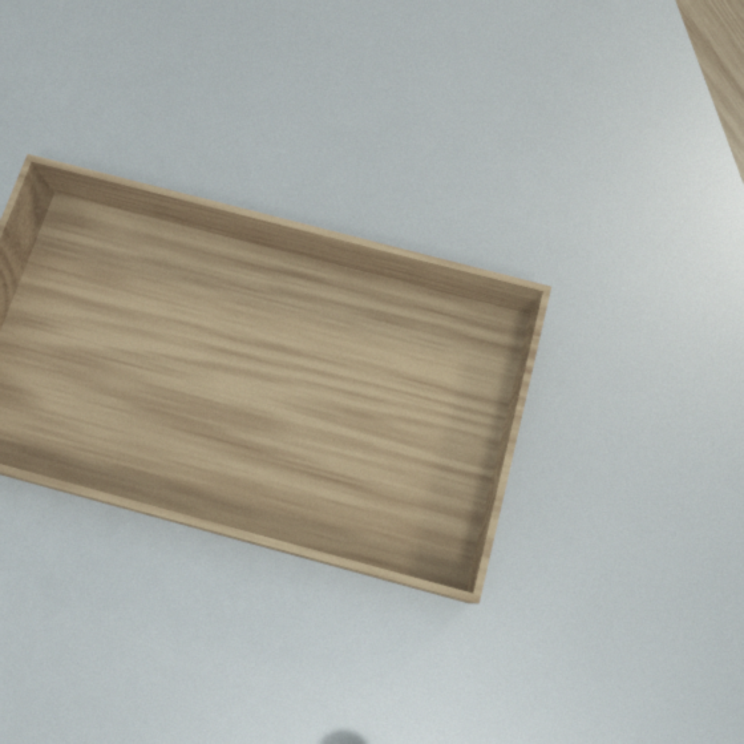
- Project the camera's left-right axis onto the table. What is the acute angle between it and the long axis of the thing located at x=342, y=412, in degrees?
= 15
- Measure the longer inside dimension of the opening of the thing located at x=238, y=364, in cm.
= 24
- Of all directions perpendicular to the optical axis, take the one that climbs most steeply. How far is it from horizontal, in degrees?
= 15
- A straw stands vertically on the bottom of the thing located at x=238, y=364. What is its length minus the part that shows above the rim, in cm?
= 3
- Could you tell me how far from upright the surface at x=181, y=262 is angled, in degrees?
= 90
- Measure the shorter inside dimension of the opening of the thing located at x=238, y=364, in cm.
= 13
